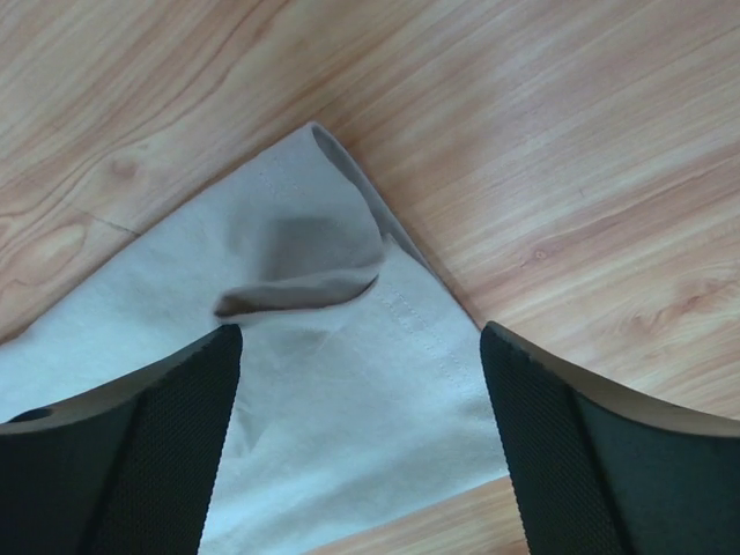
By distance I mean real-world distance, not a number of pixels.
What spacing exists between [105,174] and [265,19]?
80mm

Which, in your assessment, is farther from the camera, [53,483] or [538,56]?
[538,56]

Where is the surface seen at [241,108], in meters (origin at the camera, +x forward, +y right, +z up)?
(0.149, -0.041, 0.056)

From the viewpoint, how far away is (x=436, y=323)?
19.1 centimetres

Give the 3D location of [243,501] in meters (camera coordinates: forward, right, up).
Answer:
(0.254, -0.069, -0.129)

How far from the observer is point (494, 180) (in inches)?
6.33

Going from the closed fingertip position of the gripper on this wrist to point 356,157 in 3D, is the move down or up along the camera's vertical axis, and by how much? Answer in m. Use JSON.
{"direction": "up", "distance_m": 0.062}

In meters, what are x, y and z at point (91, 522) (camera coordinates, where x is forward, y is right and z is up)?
(0.070, -0.043, -0.039)

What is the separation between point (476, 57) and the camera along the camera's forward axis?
0.462 ft

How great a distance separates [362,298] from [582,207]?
0.090 metres

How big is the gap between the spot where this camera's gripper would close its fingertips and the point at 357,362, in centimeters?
5.6

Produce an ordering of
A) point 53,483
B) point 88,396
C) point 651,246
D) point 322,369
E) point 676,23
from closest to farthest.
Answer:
1. point 53,483
2. point 88,396
3. point 676,23
4. point 651,246
5. point 322,369

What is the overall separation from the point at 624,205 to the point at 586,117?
3.8cm

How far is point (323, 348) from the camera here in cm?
19.8

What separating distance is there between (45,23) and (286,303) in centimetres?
12.1

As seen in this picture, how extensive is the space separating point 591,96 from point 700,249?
0.260 ft

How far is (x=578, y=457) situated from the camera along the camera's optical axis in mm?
85

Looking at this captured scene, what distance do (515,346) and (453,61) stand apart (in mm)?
90

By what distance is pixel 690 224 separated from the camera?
0.552 feet

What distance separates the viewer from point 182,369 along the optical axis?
10.3 cm

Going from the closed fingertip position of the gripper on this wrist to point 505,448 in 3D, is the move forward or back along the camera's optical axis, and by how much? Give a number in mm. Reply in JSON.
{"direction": "back", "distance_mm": 20}

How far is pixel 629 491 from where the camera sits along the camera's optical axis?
6.9 cm

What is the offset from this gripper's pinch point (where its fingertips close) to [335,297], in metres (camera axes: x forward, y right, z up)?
(0.034, -0.011, 0.011)

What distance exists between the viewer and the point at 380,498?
0.825 ft

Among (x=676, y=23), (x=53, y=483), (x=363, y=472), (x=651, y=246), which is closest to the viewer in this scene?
(x=53, y=483)

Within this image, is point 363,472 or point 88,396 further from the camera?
point 363,472

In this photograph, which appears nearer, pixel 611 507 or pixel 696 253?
pixel 611 507
